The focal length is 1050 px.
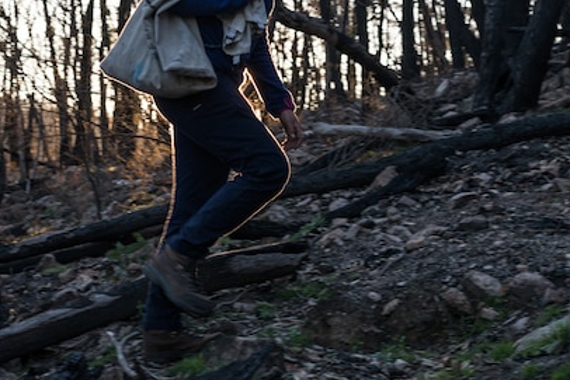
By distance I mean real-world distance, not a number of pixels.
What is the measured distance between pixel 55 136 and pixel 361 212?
7968mm

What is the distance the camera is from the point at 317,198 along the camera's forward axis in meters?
7.43

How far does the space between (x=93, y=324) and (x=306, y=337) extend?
107 centimetres

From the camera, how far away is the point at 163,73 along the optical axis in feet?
12.9

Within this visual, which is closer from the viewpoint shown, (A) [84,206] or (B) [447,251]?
(B) [447,251]

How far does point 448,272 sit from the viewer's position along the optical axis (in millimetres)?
5081

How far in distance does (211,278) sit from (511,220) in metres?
1.75

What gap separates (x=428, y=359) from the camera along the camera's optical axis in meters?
4.42

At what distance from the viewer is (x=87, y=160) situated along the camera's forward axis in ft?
29.3

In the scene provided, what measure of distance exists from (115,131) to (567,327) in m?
7.11

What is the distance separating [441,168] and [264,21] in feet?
10.8

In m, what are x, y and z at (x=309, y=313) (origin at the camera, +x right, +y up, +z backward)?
(0.12, -0.57, -4.90)

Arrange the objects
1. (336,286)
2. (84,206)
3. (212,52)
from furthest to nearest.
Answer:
1. (84,206)
2. (336,286)
3. (212,52)

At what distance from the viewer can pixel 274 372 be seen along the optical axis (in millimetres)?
4237

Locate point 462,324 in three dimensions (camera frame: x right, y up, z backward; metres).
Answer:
(0.79, -0.60, -4.69)

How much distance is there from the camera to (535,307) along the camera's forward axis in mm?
4631

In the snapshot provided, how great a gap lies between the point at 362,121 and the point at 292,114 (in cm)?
515

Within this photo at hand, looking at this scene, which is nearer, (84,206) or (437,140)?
(437,140)

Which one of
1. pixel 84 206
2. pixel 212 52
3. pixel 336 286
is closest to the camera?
pixel 212 52

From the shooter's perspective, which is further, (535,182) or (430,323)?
(535,182)

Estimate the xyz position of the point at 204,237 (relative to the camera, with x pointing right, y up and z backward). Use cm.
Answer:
(-32, -19, -415)

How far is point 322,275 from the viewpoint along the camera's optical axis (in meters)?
5.61

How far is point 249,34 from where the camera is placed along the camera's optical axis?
412cm
